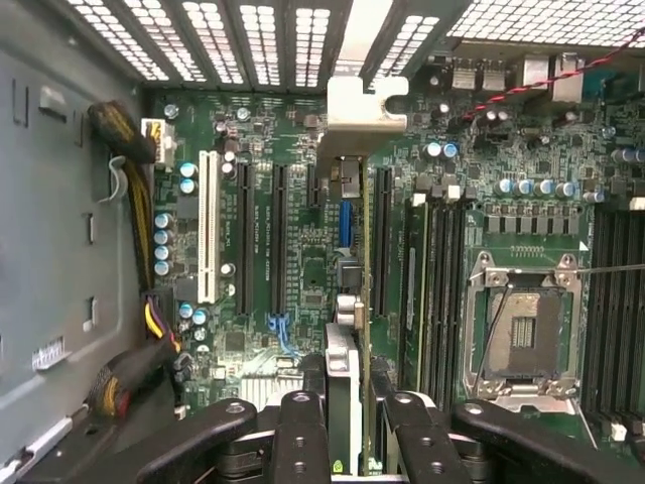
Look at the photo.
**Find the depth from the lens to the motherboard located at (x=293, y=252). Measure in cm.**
24.1 centimeters

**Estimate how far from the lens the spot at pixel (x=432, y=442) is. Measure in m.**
0.085 meters

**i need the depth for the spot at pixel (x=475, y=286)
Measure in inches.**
9.8 inches

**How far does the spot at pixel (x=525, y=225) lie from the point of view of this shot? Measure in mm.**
243 millimeters

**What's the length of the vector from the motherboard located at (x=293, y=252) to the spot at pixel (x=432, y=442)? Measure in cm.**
16.6 centimeters

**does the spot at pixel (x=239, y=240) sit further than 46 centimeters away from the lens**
no

